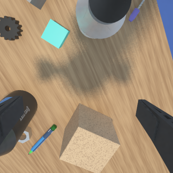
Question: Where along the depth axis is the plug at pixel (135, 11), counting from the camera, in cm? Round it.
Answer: 24 centimeters or so.

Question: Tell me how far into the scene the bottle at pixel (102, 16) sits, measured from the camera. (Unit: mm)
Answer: The camera is 104 millimeters from the bottle at pixel (102, 16).

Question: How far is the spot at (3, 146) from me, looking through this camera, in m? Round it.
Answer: Depth: 0.19 meters.

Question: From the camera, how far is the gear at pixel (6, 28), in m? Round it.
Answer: 0.24 meters, roughly.

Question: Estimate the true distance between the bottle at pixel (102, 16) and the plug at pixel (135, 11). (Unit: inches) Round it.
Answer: About 7 inches apart.

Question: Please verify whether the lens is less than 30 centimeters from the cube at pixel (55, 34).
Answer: yes

